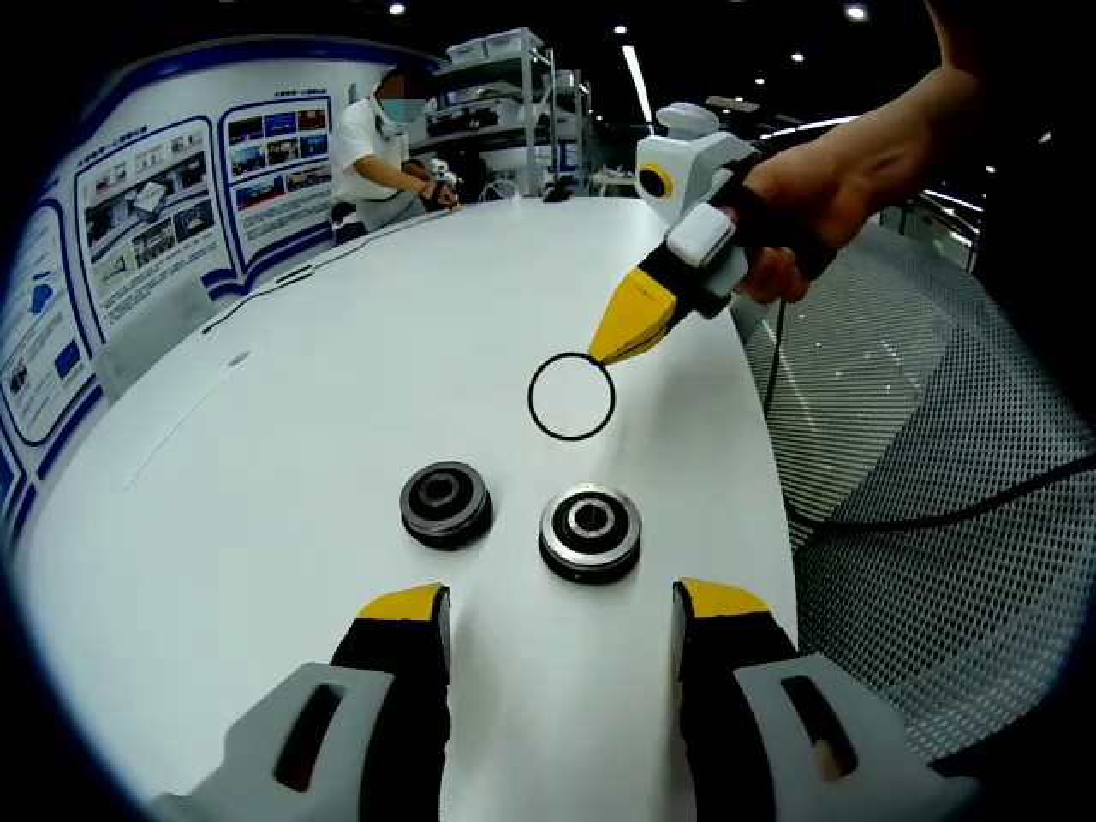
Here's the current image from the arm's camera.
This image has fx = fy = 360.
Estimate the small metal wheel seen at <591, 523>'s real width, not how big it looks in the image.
4.0 cm
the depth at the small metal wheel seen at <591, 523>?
14.5 cm
